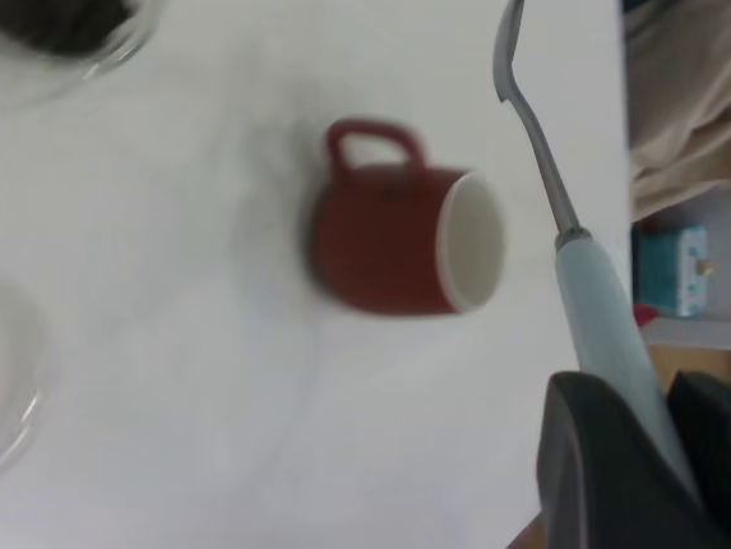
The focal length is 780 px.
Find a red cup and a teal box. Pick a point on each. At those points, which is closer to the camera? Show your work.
Red cup: at (399, 235), depth ≈ 41.0 cm
Teal box: at (671, 270), depth ≈ 163.6 cm
Depths: 41.0 < 163.6
Closer: red cup
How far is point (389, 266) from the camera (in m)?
0.415
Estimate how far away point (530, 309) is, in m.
0.710
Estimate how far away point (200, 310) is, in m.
0.387
